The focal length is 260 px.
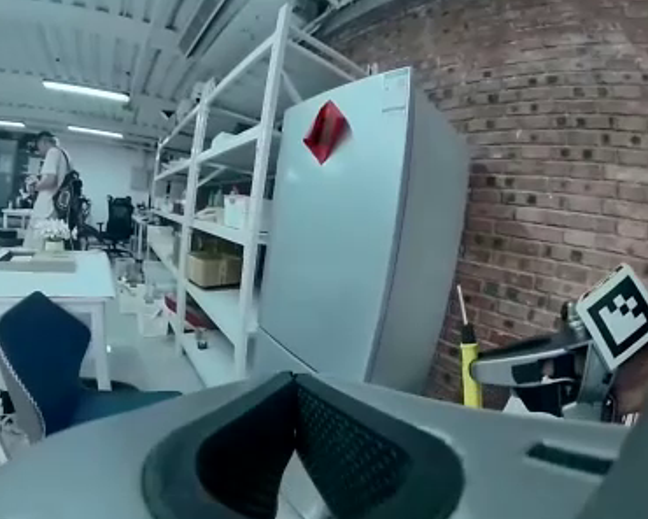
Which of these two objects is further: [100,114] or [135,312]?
[100,114]

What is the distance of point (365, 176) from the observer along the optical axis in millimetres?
652

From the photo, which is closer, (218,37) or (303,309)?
(303,309)

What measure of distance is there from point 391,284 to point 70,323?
38.03 inches

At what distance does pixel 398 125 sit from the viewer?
0.582m

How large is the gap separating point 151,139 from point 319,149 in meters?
4.825

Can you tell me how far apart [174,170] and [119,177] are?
3.188 m

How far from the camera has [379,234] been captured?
62.9cm

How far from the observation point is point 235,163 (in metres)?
1.624

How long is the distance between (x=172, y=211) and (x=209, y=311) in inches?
49.55

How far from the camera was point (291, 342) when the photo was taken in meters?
0.844

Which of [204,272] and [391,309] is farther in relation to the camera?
[204,272]

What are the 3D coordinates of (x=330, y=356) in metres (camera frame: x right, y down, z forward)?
(0.021, 0.273, 0.726)

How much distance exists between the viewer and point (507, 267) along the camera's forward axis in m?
0.927

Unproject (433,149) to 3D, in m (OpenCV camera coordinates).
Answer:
(0.315, -0.305, 0.701)

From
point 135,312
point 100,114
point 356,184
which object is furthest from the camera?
point 100,114

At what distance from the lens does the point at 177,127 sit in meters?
2.087

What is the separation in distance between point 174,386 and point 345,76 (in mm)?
2017

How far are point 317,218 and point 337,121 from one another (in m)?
0.280

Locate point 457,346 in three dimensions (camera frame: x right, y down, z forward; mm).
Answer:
(561, 360, 1043)

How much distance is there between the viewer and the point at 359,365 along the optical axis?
0.657m

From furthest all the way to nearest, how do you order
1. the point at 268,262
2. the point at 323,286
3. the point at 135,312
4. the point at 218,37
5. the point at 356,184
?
1. the point at 135,312
2. the point at 218,37
3. the point at 268,262
4. the point at 323,286
5. the point at 356,184

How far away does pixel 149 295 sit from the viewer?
84.54 inches
